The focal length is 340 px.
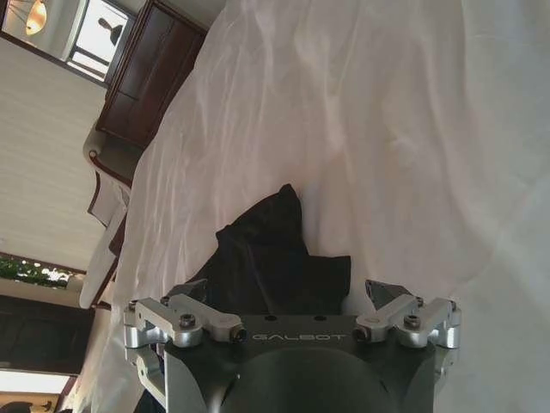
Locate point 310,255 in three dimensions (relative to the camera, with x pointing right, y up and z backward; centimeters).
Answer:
(4.1, -4.8, -34.9)

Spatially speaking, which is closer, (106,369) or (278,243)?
(278,243)

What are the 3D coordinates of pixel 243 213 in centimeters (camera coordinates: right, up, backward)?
(-4.0, -0.6, -49.6)

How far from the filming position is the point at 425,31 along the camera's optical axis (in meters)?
0.31

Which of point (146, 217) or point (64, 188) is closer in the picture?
point (146, 217)

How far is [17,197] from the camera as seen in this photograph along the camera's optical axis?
3.45m

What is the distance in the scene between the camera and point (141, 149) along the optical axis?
3.22 metres

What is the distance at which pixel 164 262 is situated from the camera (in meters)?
0.72

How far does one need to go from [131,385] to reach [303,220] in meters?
0.57

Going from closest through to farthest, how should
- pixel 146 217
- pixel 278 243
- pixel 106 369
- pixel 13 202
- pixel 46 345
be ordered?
pixel 278 243 < pixel 106 369 < pixel 146 217 < pixel 13 202 < pixel 46 345

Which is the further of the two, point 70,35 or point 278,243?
point 70,35

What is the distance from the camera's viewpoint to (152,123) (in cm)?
287.1

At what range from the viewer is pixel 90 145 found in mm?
2673

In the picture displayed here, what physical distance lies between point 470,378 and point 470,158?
14.4 centimetres

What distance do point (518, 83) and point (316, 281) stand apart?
22.2 cm

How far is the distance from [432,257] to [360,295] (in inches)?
2.86

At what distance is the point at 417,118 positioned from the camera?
292 mm

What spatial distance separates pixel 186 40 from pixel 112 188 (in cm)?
177.2

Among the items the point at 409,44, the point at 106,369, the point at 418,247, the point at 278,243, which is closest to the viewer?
the point at 418,247

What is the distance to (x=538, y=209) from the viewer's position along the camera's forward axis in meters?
0.19

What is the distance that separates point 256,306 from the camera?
388 millimetres

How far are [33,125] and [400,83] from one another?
3.68 m

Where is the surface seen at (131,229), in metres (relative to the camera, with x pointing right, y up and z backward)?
(-0.484, -0.068, -1.161)
